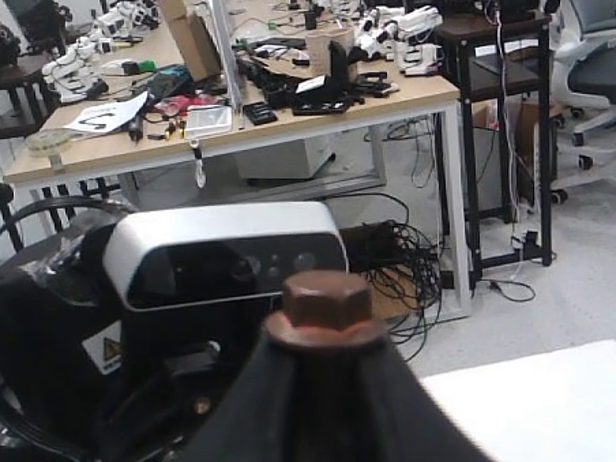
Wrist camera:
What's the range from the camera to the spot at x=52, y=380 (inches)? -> Roughly 10.2 in from the viewpoint.
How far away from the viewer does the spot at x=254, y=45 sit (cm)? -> I'd say 246.9 cm.
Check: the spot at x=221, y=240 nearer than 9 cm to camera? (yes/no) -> no
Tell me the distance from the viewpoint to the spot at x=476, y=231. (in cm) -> It's roughly 223.2 cm from the lens.
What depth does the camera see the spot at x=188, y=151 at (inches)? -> 68.3 in or so.
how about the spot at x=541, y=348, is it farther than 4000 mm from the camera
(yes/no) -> no
